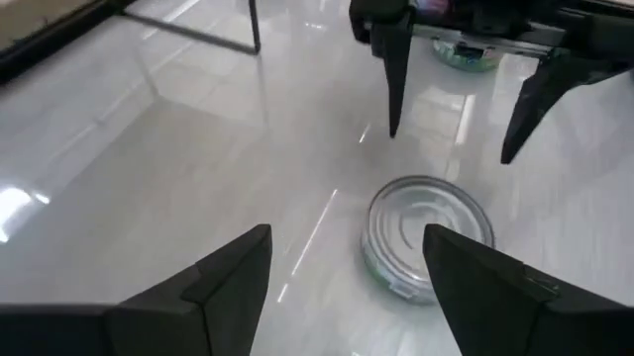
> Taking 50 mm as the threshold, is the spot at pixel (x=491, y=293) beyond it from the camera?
Yes
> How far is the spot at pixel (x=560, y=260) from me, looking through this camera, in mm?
242 mm
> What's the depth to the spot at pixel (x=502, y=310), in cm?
7 cm
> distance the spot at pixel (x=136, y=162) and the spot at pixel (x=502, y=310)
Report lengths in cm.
29 cm
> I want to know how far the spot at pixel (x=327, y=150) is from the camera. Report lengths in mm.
292 mm
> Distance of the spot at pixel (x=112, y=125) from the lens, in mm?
299 mm
